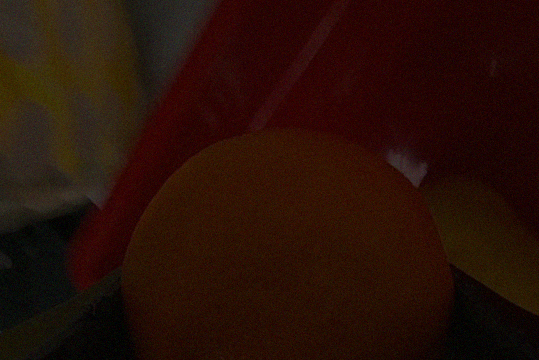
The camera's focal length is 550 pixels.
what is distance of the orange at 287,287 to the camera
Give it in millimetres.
roughly 103 millimetres
